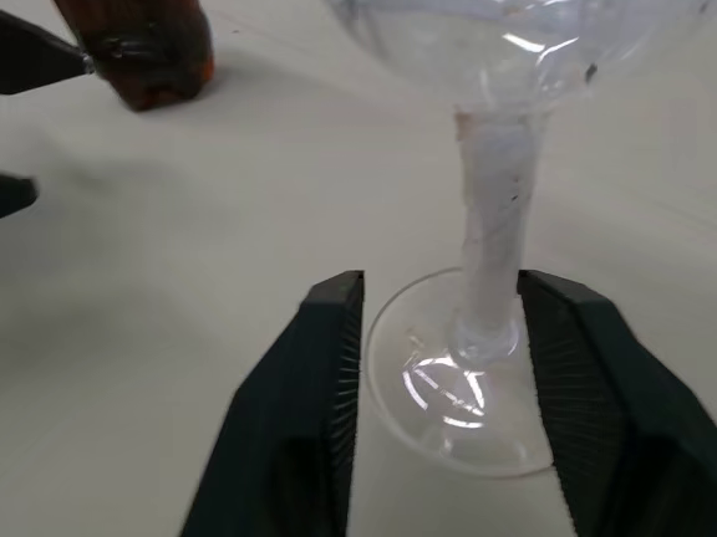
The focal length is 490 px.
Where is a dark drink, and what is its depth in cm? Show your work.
Location: (133, 14)
Edges: (80, 41), (201, 8)
Size in pixels = √((201 - 80)² + (41 - 8)²) = 125 px
True size ≈ 6.3 cm
Distance from the camera = focal length · true size / size in pixels = 490 · 6.3 / 125 = 24.7 cm
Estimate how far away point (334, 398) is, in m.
0.061
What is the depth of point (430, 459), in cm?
12.7
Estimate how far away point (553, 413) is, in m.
0.079
